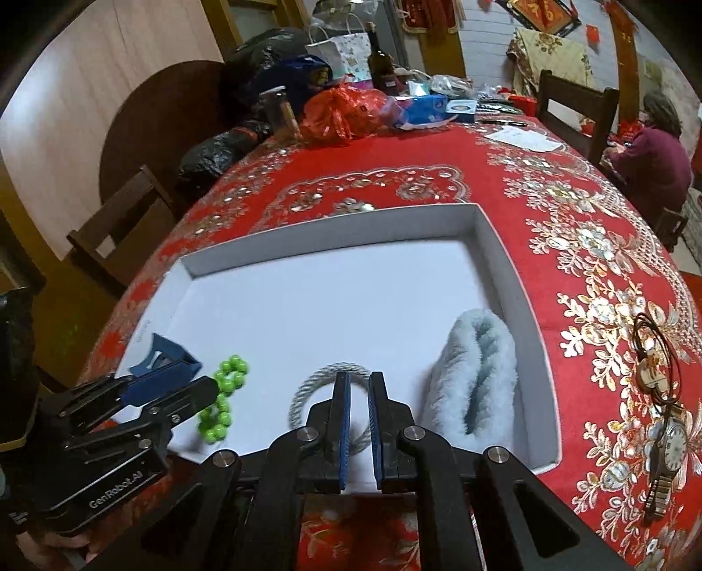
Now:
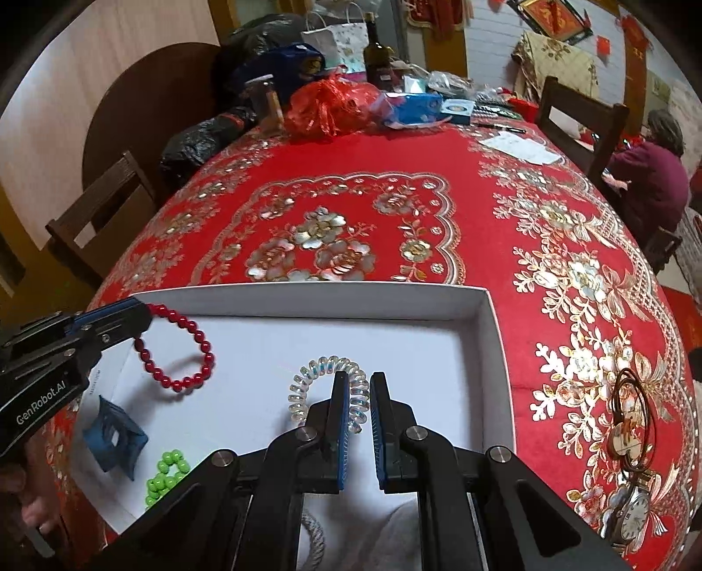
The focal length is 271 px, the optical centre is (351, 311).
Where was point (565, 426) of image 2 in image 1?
[594, 362]
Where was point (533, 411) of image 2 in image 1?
[564, 348]
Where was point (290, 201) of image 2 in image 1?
[318, 196]
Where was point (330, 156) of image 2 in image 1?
[349, 157]
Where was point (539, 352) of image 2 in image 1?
[560, 300]
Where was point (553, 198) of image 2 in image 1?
[557, 179]
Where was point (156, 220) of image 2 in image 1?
[182, 225]
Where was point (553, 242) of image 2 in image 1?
[561, 214]
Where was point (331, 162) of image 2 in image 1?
[351, 162]
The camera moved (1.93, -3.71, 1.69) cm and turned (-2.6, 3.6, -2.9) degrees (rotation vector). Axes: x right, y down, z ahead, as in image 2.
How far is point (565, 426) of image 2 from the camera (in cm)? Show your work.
Match in image 1: (594, 362)
Lens distortion: too large to triangulate
Depth: about 12.2 cm
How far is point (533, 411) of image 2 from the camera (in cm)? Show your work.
Match in image 1: (564, 348)
Lens distortion: too large to triangulate
Depth: about 13.5 cm
